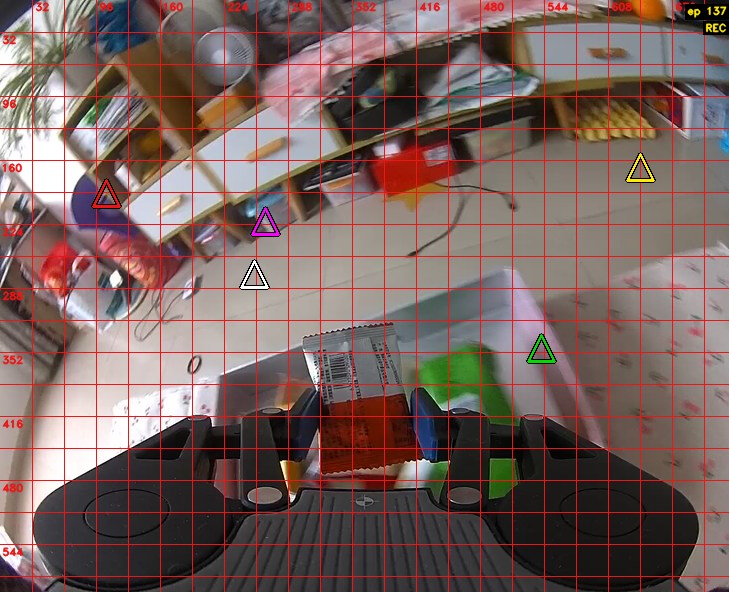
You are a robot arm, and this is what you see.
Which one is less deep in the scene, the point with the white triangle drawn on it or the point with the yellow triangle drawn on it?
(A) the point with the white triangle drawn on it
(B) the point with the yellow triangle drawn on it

(B) the point with the yellow triangle drawn on it

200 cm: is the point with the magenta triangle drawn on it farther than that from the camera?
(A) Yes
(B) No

(B) No

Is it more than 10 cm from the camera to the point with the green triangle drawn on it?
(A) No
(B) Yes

(B) Yes

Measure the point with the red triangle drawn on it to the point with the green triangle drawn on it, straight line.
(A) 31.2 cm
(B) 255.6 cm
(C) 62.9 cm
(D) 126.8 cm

(D) 126.8 cm

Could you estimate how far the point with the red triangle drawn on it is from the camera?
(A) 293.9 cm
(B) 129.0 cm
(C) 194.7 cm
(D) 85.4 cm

(D) 85.4 cm

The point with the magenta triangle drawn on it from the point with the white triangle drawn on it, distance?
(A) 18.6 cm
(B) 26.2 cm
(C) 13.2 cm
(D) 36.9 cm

(A) 18.6 cm

